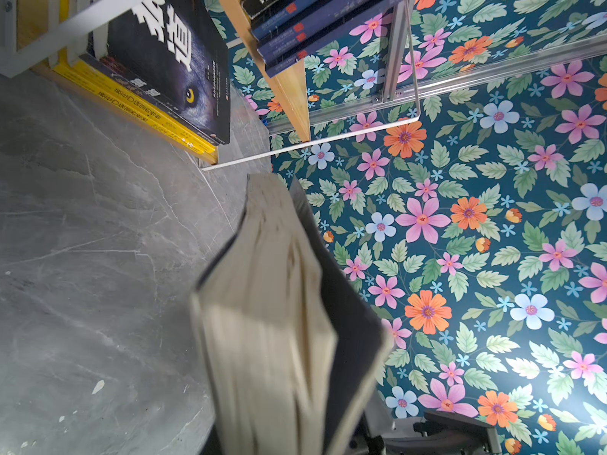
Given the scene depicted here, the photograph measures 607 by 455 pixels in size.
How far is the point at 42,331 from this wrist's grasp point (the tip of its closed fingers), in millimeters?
240

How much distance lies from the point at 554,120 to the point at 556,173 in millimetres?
134

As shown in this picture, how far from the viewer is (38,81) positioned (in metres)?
0.208

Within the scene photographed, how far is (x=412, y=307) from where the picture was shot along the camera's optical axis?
0.822 m

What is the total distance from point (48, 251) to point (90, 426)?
168 millimetres

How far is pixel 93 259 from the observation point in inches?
9.59

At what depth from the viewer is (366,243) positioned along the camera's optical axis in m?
0.863

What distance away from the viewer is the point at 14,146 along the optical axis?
18.6 cm

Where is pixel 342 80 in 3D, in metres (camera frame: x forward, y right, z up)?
(0.755, 0.106, 0.396)

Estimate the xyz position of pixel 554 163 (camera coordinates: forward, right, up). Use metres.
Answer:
(0.769, 0.656, 0.159)

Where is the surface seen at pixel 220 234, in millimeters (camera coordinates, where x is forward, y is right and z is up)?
(505, -172, -15)

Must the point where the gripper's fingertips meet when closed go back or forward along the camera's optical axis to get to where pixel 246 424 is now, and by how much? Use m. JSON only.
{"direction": "back", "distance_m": 0.036}

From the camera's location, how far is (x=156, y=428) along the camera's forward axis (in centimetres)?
30.3

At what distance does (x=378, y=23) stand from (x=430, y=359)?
33.09 inches

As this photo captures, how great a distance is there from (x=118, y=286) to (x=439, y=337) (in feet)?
2.765

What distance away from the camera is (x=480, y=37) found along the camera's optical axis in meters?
0.679

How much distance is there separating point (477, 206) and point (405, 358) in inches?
18.47

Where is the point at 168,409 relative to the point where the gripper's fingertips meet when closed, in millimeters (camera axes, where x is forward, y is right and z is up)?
(230, -172, -181)

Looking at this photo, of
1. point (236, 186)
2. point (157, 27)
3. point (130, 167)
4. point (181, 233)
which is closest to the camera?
point (157, 27)

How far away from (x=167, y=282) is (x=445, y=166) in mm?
818

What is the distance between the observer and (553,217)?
0.763 metres

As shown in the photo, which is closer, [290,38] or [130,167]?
[290,38]

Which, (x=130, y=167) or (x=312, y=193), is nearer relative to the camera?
(x=130, y=167)

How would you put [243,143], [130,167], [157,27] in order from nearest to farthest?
[157,27] < [130,167] < [243,143]

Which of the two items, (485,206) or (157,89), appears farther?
(485,206)

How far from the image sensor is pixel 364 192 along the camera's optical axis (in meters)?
0.870

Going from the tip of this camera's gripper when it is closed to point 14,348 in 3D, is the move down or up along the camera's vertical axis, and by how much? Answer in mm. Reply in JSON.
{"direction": "down", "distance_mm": 39}
